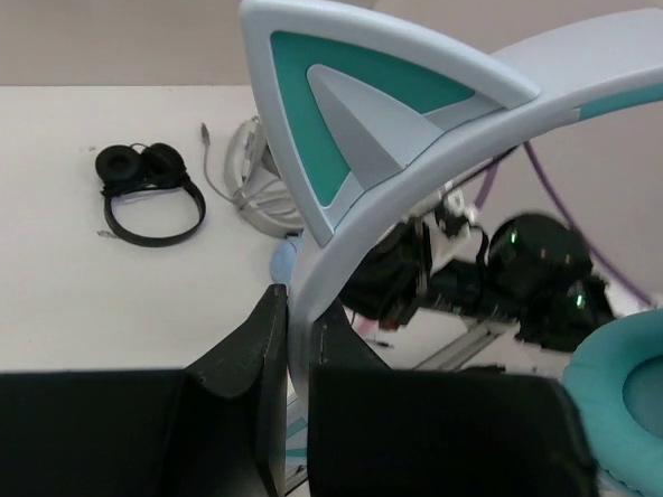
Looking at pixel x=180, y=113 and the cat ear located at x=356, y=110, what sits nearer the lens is the cat ear located at x=356, y=110.
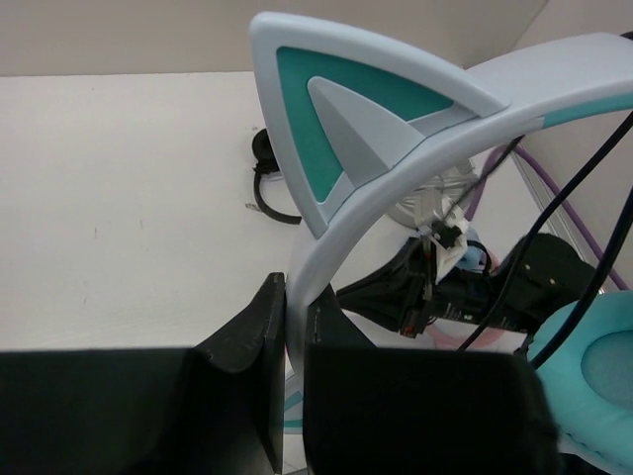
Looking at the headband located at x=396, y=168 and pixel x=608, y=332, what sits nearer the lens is the headband located at x=396, y=168.
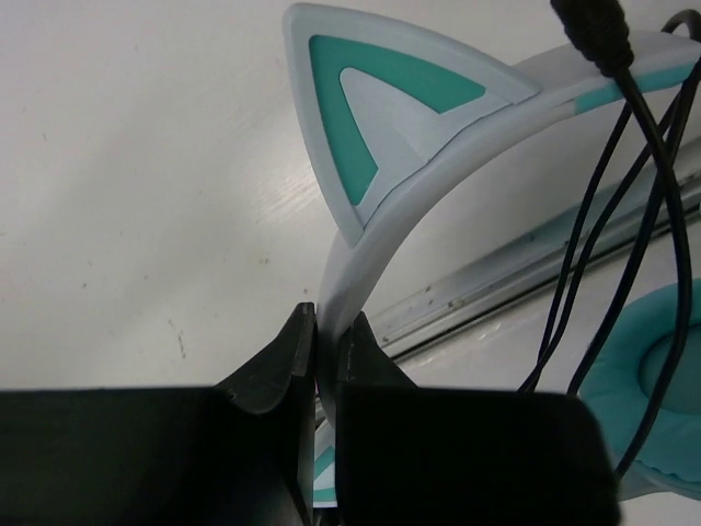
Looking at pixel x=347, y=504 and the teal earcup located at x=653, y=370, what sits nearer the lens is pixel x=347, y=504.
